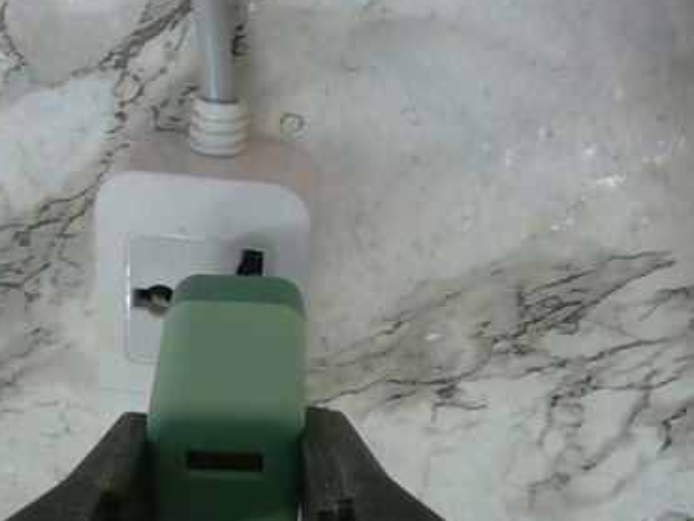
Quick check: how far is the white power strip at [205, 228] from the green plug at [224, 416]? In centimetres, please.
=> 6.2 cm
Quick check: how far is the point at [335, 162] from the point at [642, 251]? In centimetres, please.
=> 8.1 cm
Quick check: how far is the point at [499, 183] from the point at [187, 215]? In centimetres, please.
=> 7.8 cm
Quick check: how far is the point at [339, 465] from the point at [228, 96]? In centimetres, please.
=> 10.9 cm
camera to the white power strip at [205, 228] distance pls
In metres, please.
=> 0.179 m
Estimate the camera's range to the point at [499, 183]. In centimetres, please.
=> 20.7 cm
